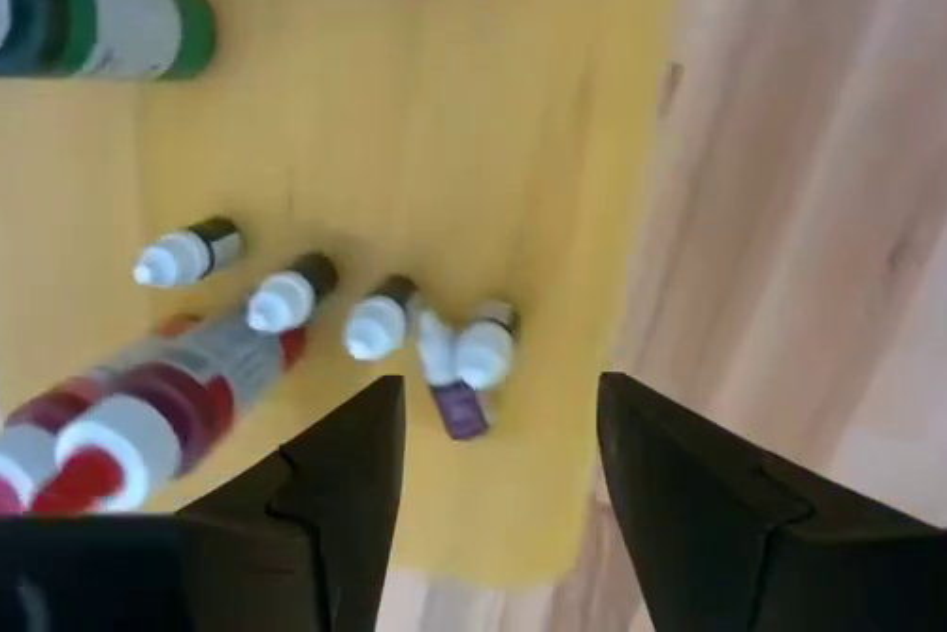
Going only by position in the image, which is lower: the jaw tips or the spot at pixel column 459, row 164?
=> The jaw tips.
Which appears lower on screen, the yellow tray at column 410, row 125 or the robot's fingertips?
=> The robot's fingertips.
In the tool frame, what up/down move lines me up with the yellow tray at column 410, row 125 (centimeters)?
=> Up 4.0 cm.
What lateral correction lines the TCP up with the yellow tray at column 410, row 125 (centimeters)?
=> Left 2.4 cm.
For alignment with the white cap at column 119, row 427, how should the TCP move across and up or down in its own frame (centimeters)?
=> Left 9.5 cm and down 2.9 cm.
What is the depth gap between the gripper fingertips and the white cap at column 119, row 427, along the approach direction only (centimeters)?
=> 3.9 cm.
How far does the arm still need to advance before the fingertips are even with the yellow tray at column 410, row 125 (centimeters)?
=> 11.7 cm.
